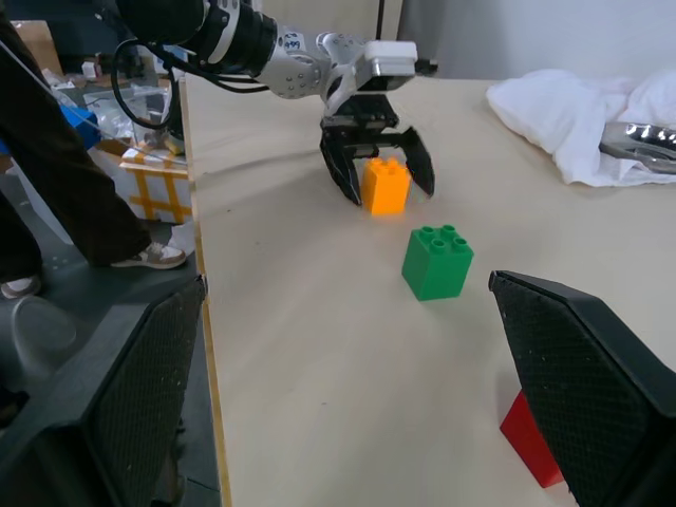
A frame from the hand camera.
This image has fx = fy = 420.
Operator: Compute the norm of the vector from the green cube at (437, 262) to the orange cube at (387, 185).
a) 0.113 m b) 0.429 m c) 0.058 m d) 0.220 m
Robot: a
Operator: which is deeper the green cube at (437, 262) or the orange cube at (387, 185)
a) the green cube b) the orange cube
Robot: b
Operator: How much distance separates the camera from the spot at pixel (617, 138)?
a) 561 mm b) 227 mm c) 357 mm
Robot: a
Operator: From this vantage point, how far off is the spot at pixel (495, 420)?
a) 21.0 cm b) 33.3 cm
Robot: a
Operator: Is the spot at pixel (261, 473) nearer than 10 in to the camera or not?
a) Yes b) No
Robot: a
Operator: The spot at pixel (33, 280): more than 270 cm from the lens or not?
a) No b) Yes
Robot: a
